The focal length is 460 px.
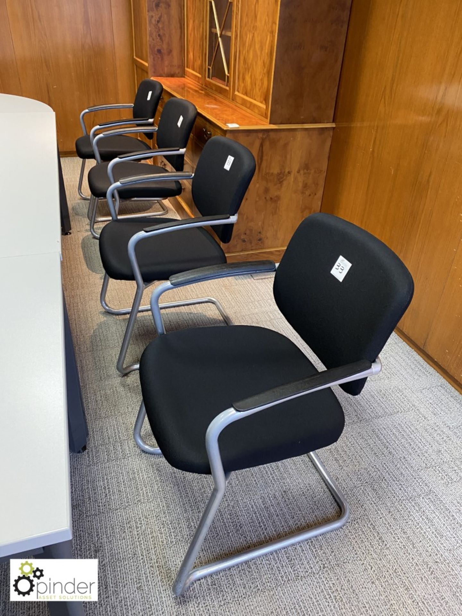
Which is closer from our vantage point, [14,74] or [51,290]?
[51,290]

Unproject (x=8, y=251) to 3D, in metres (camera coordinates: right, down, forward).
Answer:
(-0.58, -0.15, 1.20)

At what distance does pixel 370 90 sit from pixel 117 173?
1.39 m

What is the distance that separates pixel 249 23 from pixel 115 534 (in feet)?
8.05

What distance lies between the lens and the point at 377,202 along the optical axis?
2238 millimetres

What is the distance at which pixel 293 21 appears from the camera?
216 centimetres

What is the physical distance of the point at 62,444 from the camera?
2.26 feet

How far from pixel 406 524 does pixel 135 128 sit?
2.49m

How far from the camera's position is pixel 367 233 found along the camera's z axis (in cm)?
111

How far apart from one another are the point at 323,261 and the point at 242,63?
74.7 inches

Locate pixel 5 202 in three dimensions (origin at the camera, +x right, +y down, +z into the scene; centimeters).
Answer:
(-73, -34, 149)

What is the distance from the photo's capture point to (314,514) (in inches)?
55.6

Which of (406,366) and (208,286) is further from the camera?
(208,286)

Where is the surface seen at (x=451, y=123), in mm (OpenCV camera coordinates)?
(841, -705, 1761)

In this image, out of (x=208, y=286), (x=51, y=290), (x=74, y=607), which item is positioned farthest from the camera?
(x=208, y=286)

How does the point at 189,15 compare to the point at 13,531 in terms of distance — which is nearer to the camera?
the point at 13,531

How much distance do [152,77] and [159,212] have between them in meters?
1.14

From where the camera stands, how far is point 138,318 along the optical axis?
2217 mm

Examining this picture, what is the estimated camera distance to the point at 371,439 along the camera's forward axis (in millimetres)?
1680

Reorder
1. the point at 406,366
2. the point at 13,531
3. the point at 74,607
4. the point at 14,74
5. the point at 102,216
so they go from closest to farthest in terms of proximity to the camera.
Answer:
the point at 13,531 < the point at 74,607 < the point at 406,366 < the point at 102,216 < the point at 14,74

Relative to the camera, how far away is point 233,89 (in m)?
2.76

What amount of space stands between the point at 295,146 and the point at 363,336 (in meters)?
1.70

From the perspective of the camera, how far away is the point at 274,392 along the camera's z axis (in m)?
0.93
